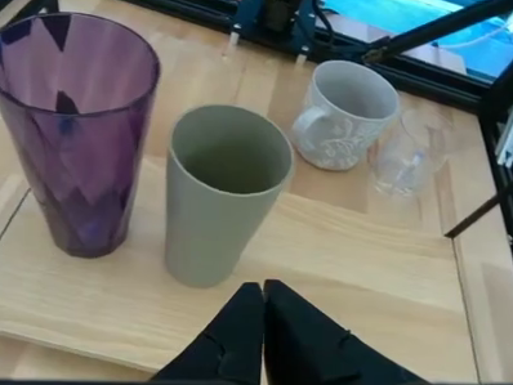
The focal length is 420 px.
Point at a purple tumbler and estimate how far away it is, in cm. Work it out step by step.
Position in the image: (68, 65)
Edges: (19, 156), (153, 100)
Span in the image = √((153 − 19)² + (156 − 100)²) = 145 px
Actual span ≈ 8.2 cm
Depth = focal length × actual span / span in the image = 420 × 8.2 / 145 = 23.8 cm
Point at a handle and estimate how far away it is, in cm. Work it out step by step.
Position in the image: (315, 113)
Edges: (294, 130), (321, 109)
Span in the image = √((321 − 294)² + (130 − 109)²) = 34 px
Actual span ≈ 3.6 cm
Depth = focal length × actual span / span in the image = 420 × 3.6 / 34 = 44.5 cm
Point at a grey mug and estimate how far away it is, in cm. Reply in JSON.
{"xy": [232, 153], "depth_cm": 28.2}
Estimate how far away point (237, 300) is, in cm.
9.1
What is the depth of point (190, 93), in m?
0.54
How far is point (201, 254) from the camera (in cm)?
28.5
